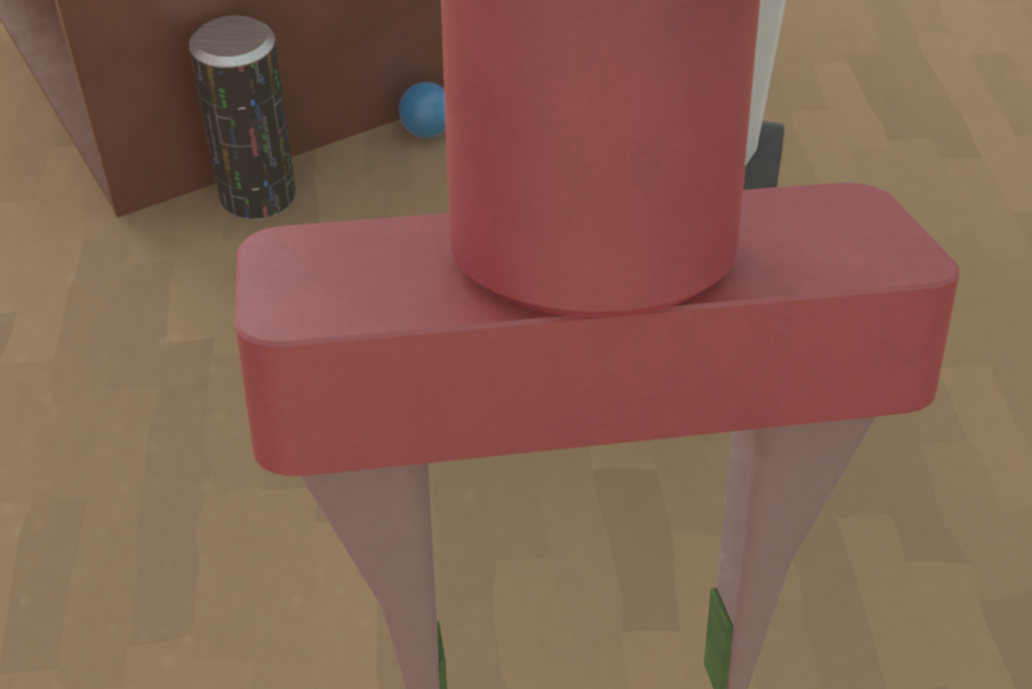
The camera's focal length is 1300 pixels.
The spot at column 591, row 341: less than 9.7 cm from camera? no
how far away is the spot at column 202, row 119 from the camera in this shot
In centimetres, please. ~88.3 cm
Looking at this photo, what's the depth of the ball at column 423, row 110? In centimetres, please. ~93.4 cm
